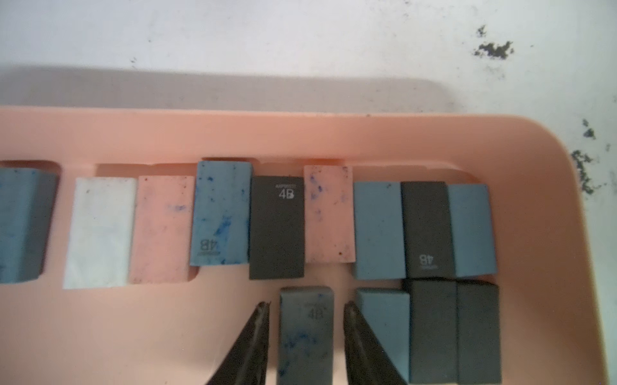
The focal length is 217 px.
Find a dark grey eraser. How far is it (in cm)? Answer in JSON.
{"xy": [306, 333], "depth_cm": 9.1}
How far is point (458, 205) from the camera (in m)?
0.11
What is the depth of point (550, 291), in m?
0.09
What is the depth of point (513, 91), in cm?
13.8
